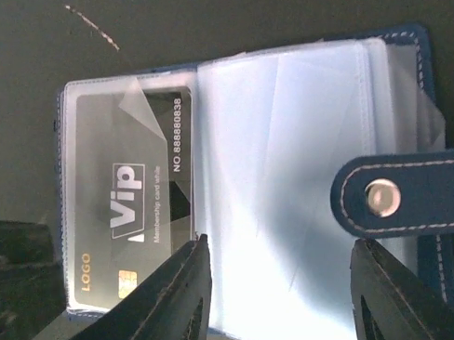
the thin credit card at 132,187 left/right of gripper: Left
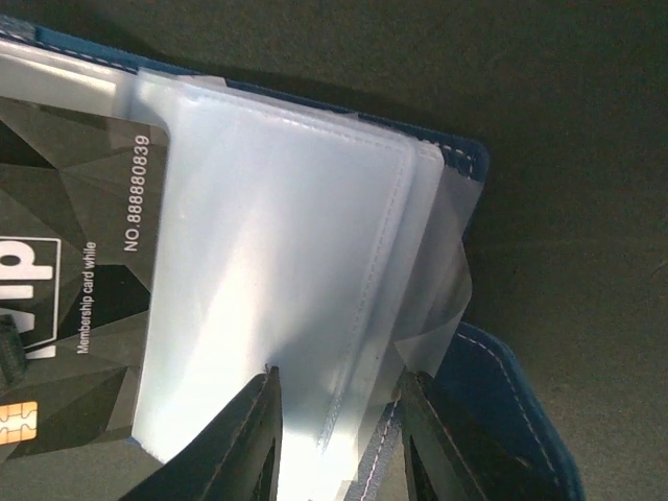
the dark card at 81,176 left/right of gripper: Left
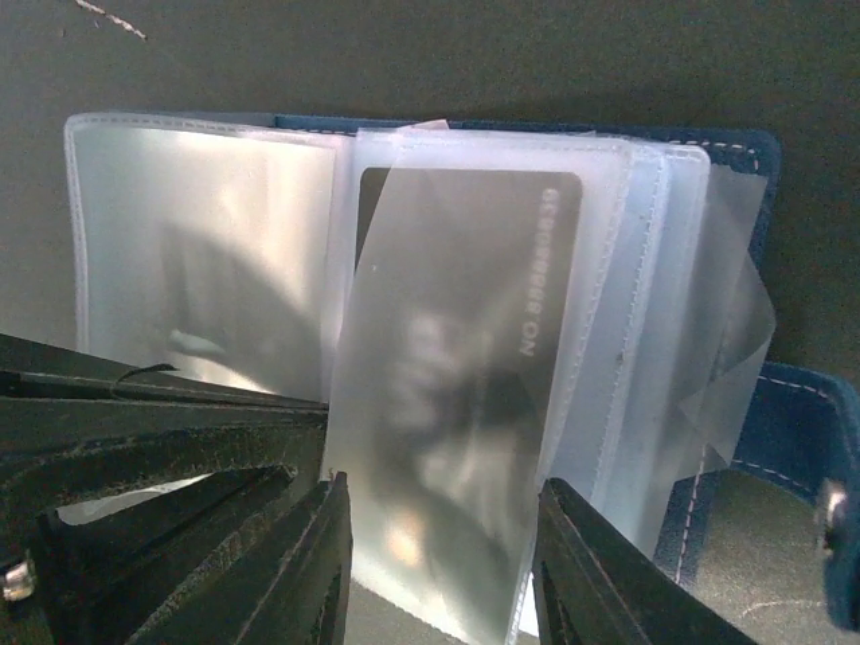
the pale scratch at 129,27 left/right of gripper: Left
